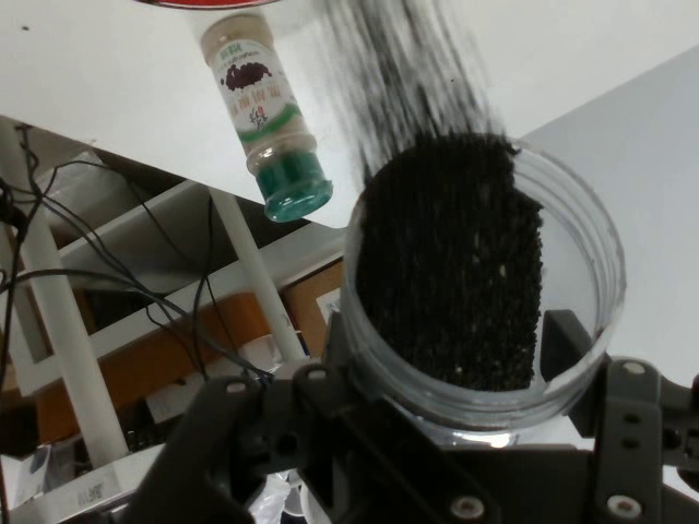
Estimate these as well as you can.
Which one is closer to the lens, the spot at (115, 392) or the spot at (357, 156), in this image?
the spot at (357, 156)
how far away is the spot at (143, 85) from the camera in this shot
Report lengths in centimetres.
about 36.4 cm
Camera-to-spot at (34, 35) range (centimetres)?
about 29.6 cm
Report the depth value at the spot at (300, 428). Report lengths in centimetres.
about 13.7 cm
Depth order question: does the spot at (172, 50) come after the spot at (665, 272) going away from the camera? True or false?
false
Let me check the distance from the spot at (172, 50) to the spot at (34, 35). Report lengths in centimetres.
about 7.0 cm
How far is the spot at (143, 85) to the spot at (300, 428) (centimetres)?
about 28.1 cm
